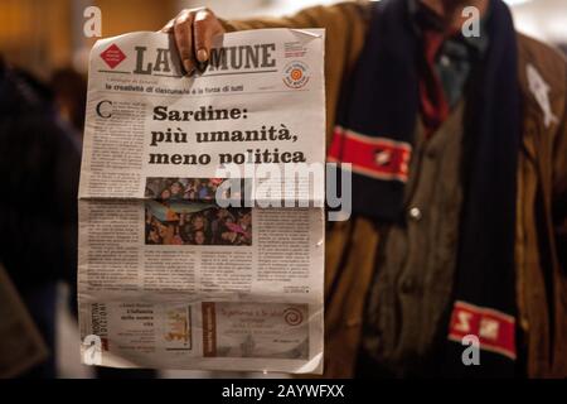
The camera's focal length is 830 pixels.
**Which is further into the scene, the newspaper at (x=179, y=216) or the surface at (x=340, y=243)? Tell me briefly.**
Looks like the surface at (x=340, y=243).

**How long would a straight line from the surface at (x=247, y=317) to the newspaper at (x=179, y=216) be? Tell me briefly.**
About 15.1 cm apart.

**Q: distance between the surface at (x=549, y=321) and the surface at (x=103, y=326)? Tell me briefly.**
Approximately 63.6 cm.

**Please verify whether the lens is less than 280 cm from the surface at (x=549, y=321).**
Yes.

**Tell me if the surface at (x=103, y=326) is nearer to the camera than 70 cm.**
No.

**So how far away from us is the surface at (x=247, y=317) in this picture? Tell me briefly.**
Looks like 103.8 cm.

